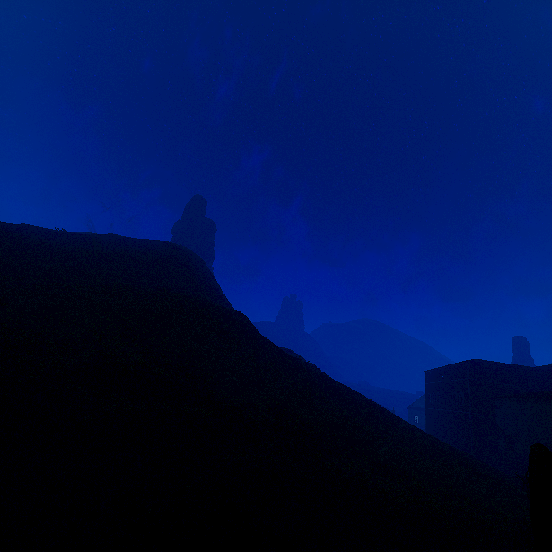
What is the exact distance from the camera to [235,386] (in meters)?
23.1

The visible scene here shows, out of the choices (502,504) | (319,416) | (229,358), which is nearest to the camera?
(502,504)

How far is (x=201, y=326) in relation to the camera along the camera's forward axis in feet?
79.7

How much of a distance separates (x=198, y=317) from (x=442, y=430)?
3990cm

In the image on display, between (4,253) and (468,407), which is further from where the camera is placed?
(468,407)

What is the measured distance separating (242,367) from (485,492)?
58.7 ft

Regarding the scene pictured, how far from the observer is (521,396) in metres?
29.2

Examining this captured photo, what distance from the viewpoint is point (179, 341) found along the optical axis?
2083cm

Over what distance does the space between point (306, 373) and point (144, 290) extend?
17.2 meters

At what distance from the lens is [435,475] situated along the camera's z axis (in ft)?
59.7

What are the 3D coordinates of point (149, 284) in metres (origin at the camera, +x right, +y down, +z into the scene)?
(-14.16, 0.92, 32.19)

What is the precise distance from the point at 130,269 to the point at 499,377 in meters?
46.7

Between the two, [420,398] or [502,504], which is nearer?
[502,504]

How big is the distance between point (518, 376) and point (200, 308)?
129ft

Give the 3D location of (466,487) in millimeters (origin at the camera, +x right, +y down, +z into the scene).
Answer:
(11185, 12464, 16856)

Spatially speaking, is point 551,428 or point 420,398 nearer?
point 551,428

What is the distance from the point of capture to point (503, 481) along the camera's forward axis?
1926cm

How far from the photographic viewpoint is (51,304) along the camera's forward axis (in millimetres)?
19130

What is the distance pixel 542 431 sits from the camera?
1024 inches

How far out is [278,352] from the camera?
29.7 meters

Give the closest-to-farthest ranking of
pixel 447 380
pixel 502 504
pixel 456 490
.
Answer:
pixel 502 504 < pixel 456 490 < pixel 447 380

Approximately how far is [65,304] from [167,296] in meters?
7.43

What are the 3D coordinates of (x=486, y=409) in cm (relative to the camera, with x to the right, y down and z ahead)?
(2549, 1618, 3463)
